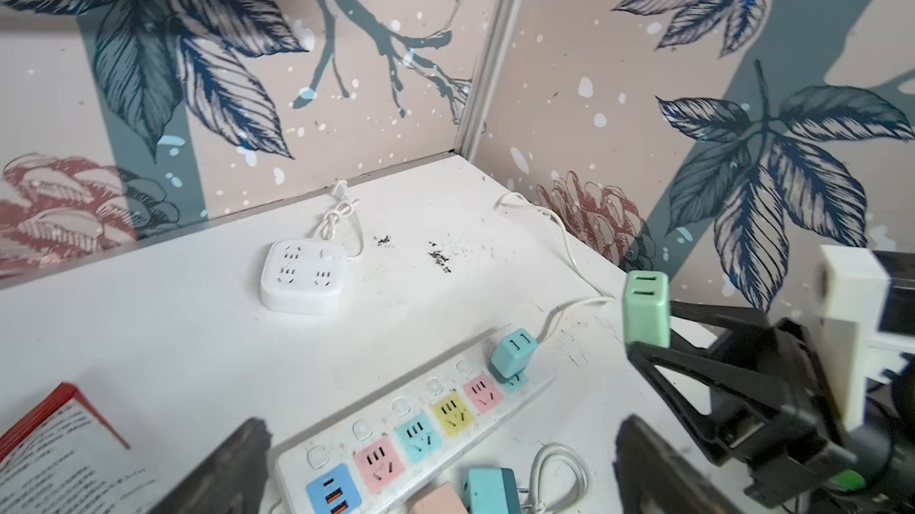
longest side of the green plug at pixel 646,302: 4.6 centimeters
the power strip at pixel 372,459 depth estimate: 33.4 centimeters
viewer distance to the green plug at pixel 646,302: 25.2 centimeters
